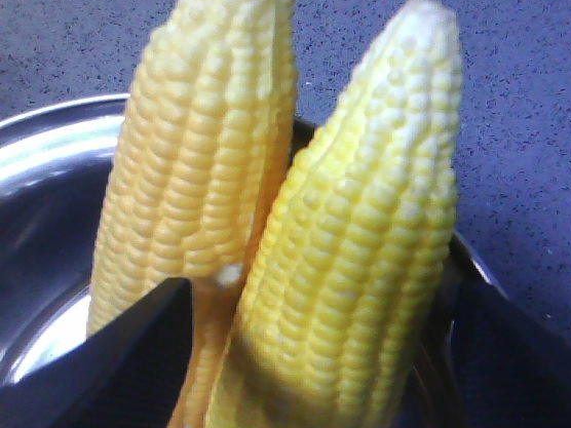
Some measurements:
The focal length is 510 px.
Give me the side offset to the taller cob located at (205,156), measured from the fingertips. Answer in centimeters.
left: 2.6cm
In this camera frame, is the taller cob located at (205,156) above or below where the gripper is pointing, i.e. should it move up or down?
up
What left-right and up-down translation of the end effector aligns it with the shorter cob located at (354,258), leaving depth alone? Answer in centimeters.
right: 0.5cm, up: 2.2cm
how far in front of the tool tip is the taller cob located at (205,156), along the approach
Answer in centimeters.
0.5cm
